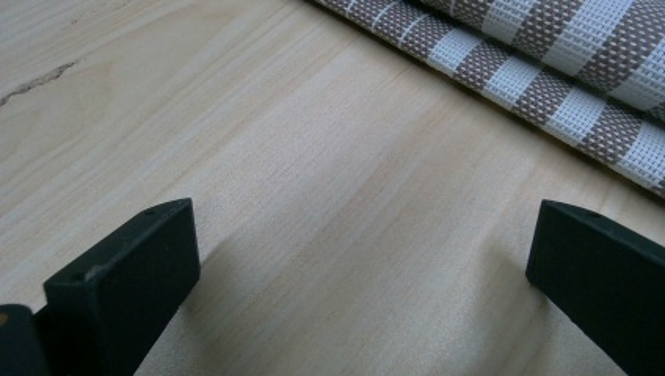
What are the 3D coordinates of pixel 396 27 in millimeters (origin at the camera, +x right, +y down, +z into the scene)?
(24, -61, 129)

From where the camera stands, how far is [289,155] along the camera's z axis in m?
0.116

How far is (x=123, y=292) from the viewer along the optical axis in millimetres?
56

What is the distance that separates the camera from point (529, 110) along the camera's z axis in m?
0.114

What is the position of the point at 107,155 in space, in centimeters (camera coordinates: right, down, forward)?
(-7.7, -1.1, 11.6)

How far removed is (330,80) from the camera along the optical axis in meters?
0.131

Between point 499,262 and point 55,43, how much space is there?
187 mm

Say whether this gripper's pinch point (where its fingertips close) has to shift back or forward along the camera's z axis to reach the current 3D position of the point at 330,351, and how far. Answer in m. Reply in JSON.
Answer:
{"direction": "back", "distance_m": 0.024}

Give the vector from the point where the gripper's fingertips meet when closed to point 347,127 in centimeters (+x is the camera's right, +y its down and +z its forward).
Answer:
(-0.4, -2.9, 0.7)

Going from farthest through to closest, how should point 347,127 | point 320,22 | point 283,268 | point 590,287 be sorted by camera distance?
point 320,22 → point 347,127 → point 283,268 → point 590,287

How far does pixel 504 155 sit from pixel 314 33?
0.089 metres

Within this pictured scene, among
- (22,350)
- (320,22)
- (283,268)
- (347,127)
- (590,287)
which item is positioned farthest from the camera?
(320,22)

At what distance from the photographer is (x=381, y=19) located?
5.17 inches

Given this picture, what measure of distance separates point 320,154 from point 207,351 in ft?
0.221

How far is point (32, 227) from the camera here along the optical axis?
0.342 feet

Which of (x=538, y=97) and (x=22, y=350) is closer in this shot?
(x=22, y=350)

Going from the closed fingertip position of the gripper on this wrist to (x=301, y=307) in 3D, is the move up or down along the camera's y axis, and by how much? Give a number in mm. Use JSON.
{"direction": "down", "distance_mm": 26}

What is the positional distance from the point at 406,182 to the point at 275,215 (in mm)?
44

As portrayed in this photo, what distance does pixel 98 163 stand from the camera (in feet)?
0.375

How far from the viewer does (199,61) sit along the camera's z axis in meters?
0.135

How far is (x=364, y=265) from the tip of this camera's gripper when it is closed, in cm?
2.1

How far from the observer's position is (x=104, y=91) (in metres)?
0.128

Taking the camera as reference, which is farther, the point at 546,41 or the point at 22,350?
the point at 546,41

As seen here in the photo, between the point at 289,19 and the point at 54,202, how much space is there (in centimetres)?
11.2

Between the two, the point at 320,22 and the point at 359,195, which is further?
the point at 320,22

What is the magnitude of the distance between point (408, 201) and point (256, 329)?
0.192ft

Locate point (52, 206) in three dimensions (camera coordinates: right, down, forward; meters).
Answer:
(-0.089, 0.006, 0.107)
